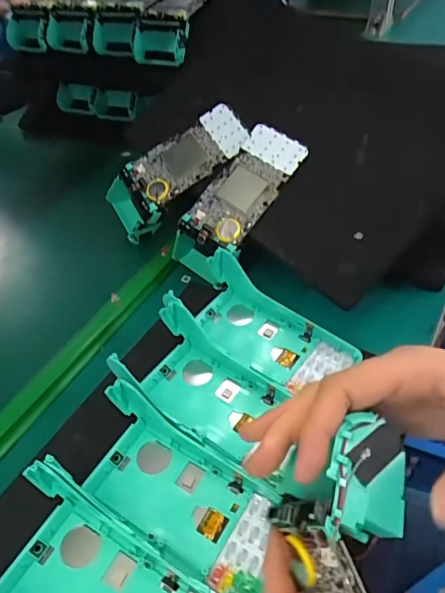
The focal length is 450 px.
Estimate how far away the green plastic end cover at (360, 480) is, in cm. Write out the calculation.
Endpoints: (366, 419), (363, 543)
Real span ≈ 5.9 cm
Span in pixels = sqrt((366 - 363)^2 + (543 - 419)^2) = 124 px
Depth = focal length * real span / span in pixels = 450 * 5.9 / 124 = 21.4 cm
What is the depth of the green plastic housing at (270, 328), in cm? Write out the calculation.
Endpoints: (207, 258), (349, 366)
Real span ≈ 16.2 cm
Span in pixels = sqrt((349 - 207)^2 + (366 - 258)^2) = 178 px
Depth = focal length * real span / span in pixels = 450 * 16.2 / 178 = 41.0 cm
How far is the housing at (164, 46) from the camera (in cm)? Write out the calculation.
Endpoints: (132, 42), (187, 42)
Real span ≈ 7.3 cm
Span in pixels = 187 - 132 = 55 px
Depth = focal length * real span / span in pixels = 450 * 7.3 / 55 = 59.7 cm
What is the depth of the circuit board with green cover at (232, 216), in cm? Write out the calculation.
Endpoints: (280, 132), (190, 271)
Real span ≈ 17.2 cm
Span in pixels = sqrt((280 - 190)^2 + (271 - 132)^2) = 166 px
Depth = focal length * real span / span in pixels = 450 * 17.2 / 166 = 46.6 cm
